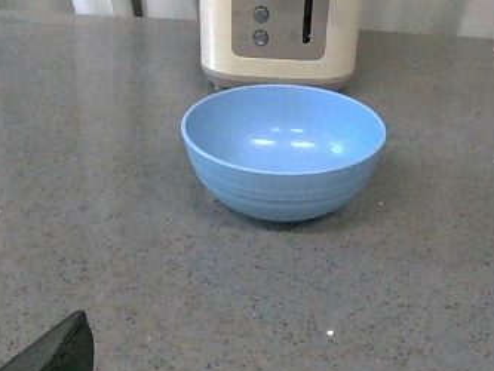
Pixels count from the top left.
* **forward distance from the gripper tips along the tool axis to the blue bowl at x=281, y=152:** 33.0 cm
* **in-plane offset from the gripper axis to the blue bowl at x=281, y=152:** 0.6 cm left, 11.6 cm down
